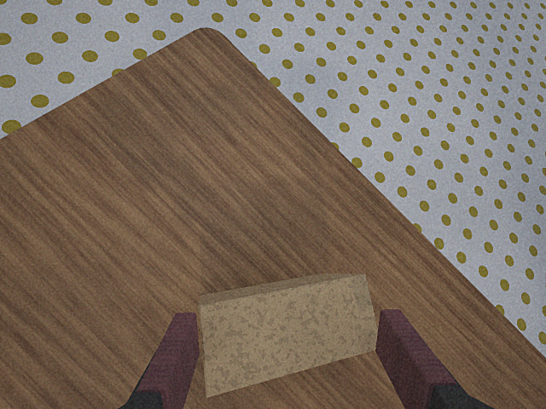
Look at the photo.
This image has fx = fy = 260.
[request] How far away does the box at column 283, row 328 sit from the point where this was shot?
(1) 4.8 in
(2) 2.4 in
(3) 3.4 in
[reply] 1
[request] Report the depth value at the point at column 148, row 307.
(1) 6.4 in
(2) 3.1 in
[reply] 1
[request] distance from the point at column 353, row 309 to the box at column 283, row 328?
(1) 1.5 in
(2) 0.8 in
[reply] 1
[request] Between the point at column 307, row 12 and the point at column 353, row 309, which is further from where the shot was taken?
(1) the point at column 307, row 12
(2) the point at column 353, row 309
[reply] 1
